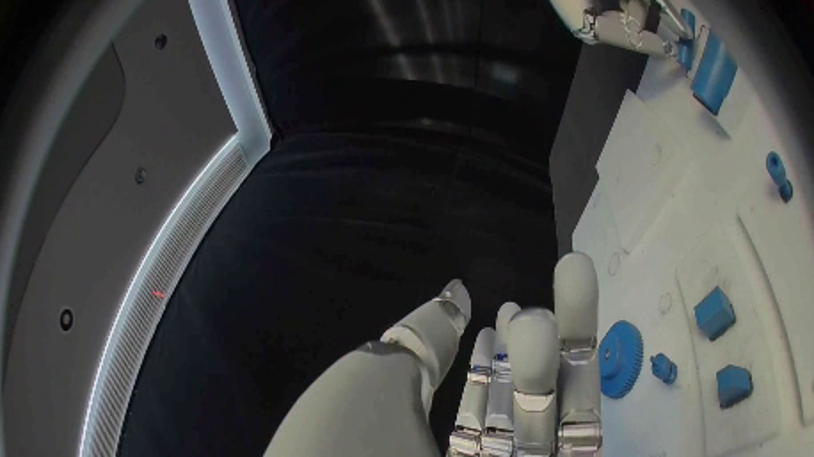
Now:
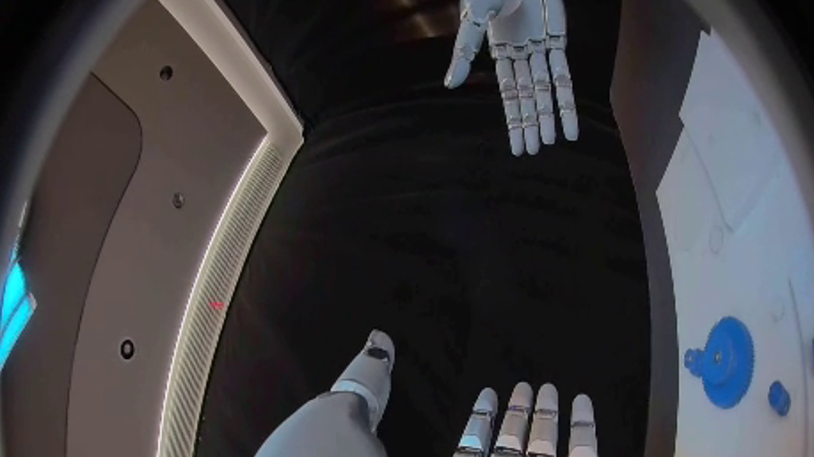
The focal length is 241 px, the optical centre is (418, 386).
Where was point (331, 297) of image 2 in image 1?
[271, 306]
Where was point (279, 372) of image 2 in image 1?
[212, 373]
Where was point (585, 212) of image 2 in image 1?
[518, 259]
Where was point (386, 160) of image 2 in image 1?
[343, 186]
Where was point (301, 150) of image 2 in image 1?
[265, 157]
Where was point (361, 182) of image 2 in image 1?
[317, 201]
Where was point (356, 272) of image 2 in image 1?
[298, 286]
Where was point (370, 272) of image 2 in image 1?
[312, 288]
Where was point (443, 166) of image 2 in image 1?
[394, 200]
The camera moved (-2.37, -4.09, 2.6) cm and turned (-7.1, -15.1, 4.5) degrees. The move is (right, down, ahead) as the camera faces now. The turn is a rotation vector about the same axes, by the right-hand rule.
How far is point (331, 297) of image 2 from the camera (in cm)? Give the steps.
Match in image 1: (271, 306)
Lens distortion: too large to triangulate
Depth ~ 83.5 cm
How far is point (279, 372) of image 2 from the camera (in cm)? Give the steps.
Match in image 1: (212, 373)
Lens distortion: too large to triangulate
Depth ~ 85.4 cm
